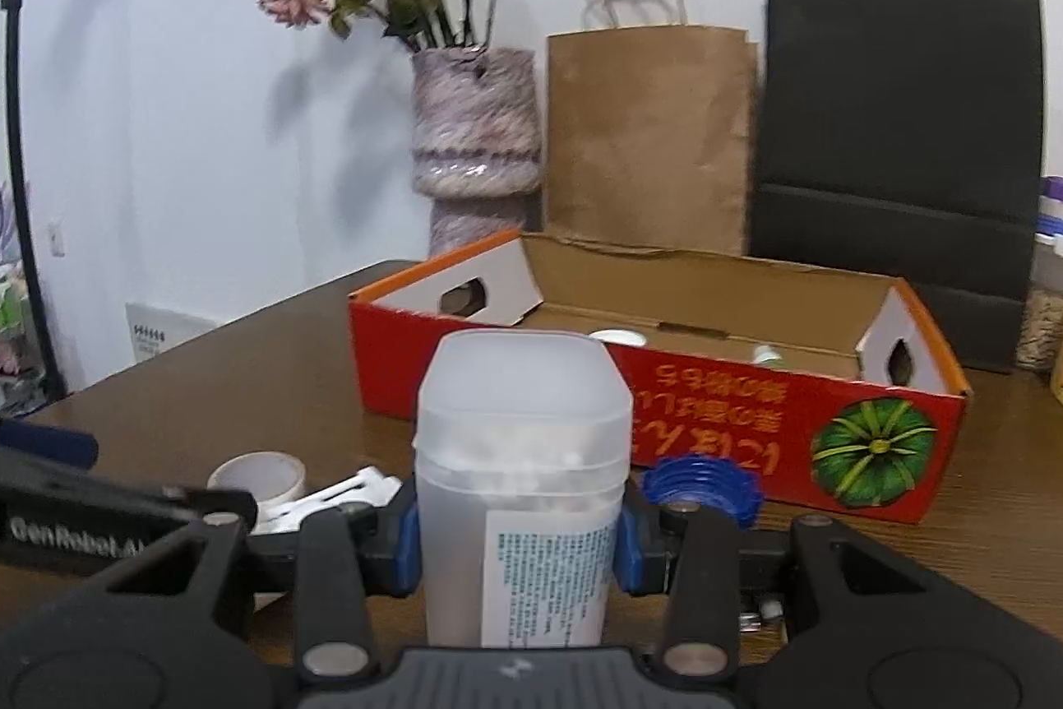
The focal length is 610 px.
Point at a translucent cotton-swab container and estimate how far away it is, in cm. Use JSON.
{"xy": [522, 483], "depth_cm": 9.8}
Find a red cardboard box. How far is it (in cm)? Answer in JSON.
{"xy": [682, 409], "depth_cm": 27.7}
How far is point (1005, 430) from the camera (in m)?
0.321
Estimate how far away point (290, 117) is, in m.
0.800
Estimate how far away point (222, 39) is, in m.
0.812
